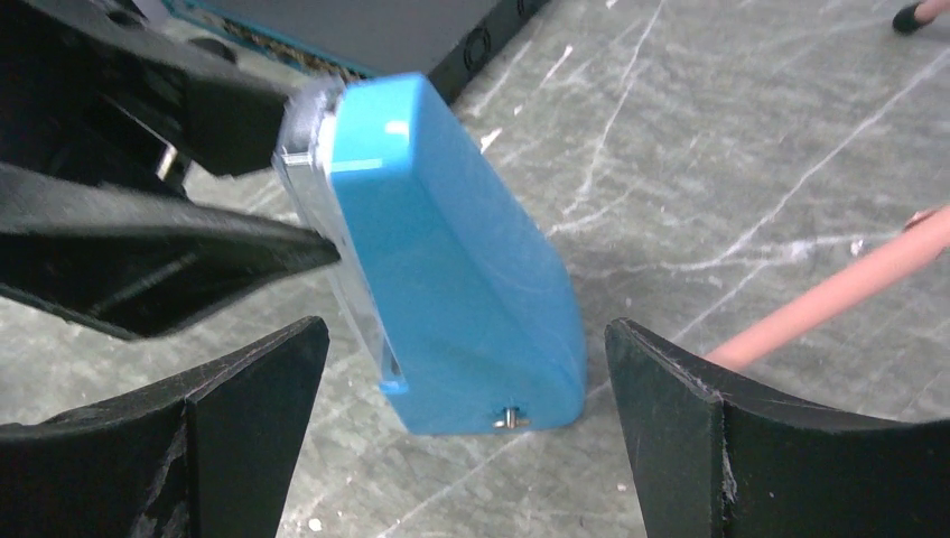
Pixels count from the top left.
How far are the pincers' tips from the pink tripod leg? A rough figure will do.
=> approx 156 mm
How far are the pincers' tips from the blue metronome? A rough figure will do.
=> approx 22 mm
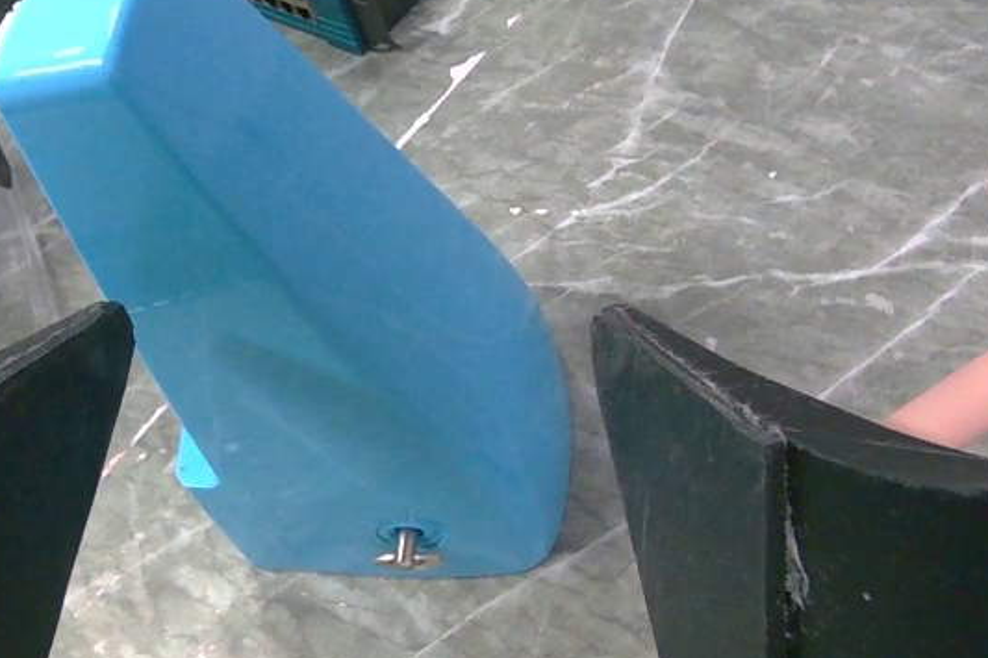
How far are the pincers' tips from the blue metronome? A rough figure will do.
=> approx 20 mm
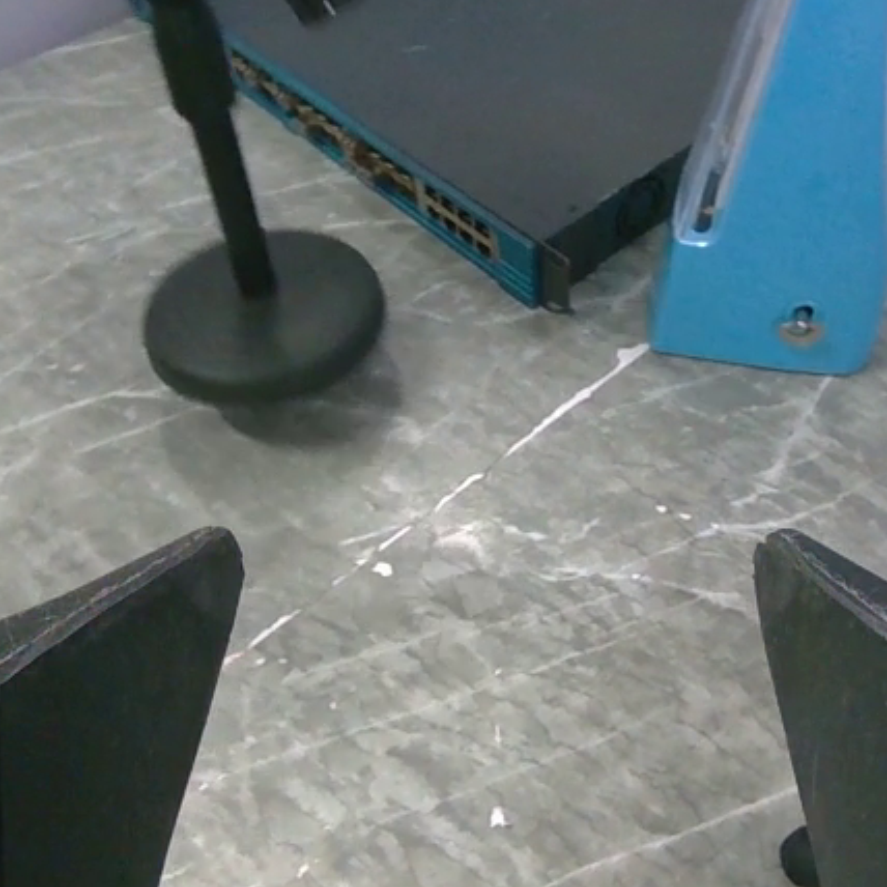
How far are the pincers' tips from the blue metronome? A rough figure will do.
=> approx 292 mm
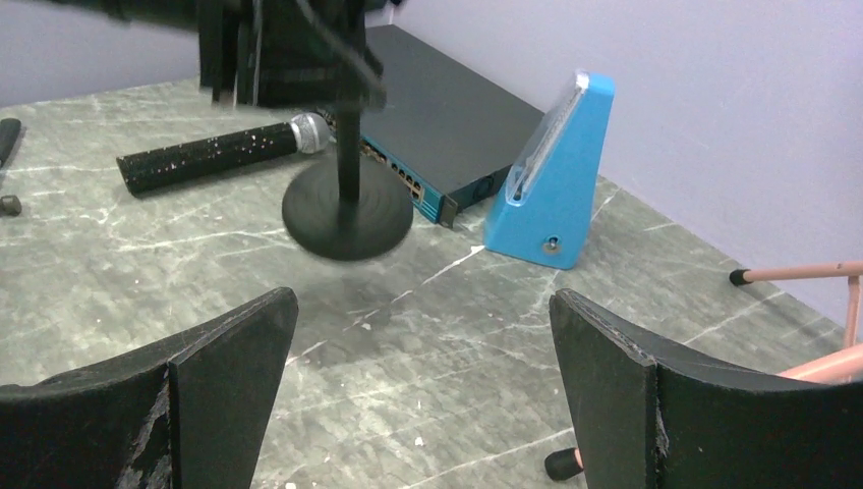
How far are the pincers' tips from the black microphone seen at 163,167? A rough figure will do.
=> approx 437 mm
